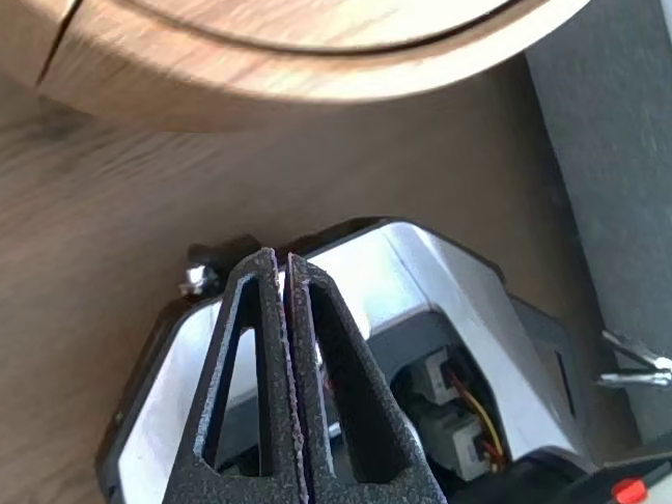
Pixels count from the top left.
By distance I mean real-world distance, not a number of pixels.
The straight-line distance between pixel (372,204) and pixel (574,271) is 37 centimetres.
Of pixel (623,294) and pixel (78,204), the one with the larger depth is pixel (623,294).
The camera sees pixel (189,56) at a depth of 24 centimetres.
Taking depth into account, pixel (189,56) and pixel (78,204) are 56 centimetres apart.
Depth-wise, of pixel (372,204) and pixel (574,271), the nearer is pixel (372,204).
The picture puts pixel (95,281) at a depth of 76 centimetres.
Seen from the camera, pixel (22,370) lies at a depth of 73 centimetres.
